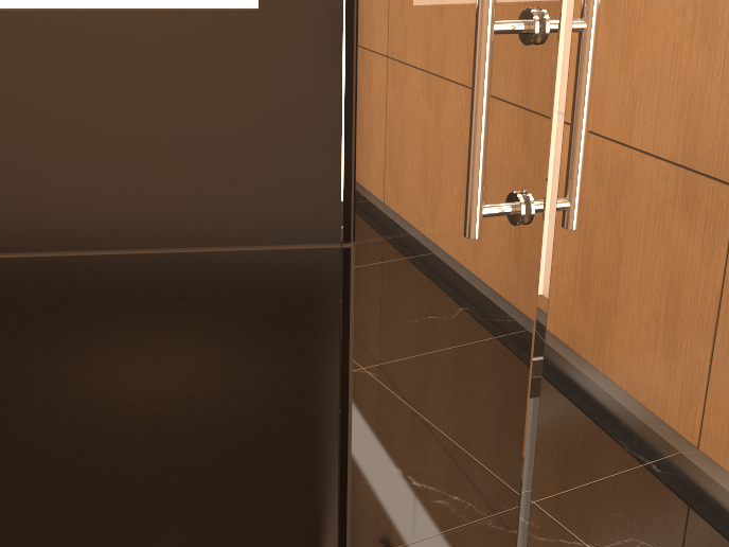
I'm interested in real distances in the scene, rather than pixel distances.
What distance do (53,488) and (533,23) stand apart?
1.63 meters

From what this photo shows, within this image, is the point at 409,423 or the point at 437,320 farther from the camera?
the point at 409,423

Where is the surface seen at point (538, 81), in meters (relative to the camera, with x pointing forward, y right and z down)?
(1.20, 0.22, -0.25)

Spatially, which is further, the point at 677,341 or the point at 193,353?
the point at 677,341

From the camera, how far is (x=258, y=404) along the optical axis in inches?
87.7

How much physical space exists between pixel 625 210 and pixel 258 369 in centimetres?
154

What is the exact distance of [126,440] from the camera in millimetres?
2211

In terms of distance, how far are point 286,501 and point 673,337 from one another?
4.54ft

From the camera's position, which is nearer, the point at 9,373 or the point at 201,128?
the point at 201,128

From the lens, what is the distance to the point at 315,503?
2.35 meters

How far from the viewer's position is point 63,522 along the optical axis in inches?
89.1

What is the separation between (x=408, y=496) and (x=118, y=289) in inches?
30.8

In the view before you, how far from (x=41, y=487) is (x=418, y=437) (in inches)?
39.4

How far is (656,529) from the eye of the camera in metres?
2.71

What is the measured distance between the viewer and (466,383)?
1.52m

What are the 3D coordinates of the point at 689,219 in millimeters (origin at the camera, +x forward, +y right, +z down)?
(2853, 977, -162)

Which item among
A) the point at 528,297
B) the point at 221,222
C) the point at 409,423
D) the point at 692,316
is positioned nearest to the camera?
the point at 528,297

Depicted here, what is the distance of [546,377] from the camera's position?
3.59 m

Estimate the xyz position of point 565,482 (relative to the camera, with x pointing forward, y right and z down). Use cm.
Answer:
(292, 62, 64)

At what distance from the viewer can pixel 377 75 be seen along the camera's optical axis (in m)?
1.77

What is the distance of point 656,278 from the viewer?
3.04 meters

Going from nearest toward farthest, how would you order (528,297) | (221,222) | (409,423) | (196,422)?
1. (528,297)
2. (409,423)
3. (221,222)
4. (196,422)

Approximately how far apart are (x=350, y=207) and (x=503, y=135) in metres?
0.74
